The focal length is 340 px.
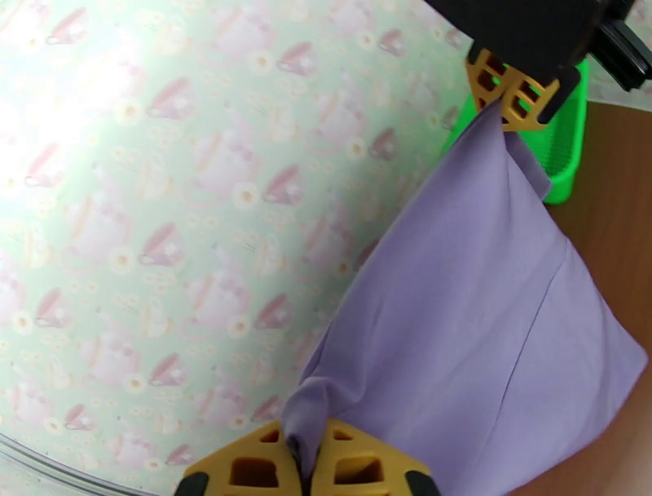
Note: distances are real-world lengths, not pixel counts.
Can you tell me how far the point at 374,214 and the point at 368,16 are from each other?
1.134ft

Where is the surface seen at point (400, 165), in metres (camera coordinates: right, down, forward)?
(0.152, -0.157, 0.556)

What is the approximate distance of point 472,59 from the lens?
130 millimetres

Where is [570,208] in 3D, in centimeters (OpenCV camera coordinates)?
(42.1, -8.1, 42.7)

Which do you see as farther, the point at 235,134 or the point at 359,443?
the point at 235,134

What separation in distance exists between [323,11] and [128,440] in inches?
29.79

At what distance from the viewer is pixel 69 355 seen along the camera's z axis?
1.235 ft

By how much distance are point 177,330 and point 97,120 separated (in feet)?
0.999

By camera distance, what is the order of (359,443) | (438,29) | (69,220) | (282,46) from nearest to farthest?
1. (359,443)
2. (69,220)
3. (282,46)
4. (438,29)

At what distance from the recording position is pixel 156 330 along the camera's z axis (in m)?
0.435

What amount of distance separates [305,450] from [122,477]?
629 mm

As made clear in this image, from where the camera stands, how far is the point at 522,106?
130mm

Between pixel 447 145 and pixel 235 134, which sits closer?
pixel 235 134

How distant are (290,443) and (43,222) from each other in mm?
428

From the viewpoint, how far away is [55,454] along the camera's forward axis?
378 mm

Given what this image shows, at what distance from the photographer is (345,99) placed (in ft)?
1.573

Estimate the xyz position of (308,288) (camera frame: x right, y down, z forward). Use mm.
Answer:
(-4, 47, 533)

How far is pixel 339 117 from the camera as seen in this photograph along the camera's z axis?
483 millimetres

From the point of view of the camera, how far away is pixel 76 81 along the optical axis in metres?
0.300

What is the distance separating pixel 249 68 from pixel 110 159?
21.7 centimetres

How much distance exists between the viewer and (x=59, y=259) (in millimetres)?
348

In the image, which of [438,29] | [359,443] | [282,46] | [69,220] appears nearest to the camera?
[359,443]

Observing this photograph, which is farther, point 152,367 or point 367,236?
point 367,236
